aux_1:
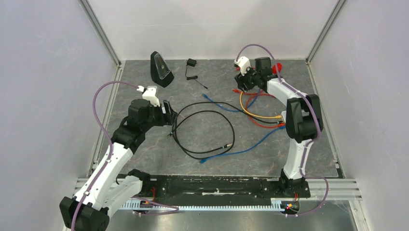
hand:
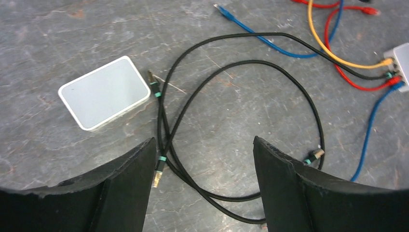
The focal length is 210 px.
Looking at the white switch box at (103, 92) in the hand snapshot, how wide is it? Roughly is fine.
0.07 metres
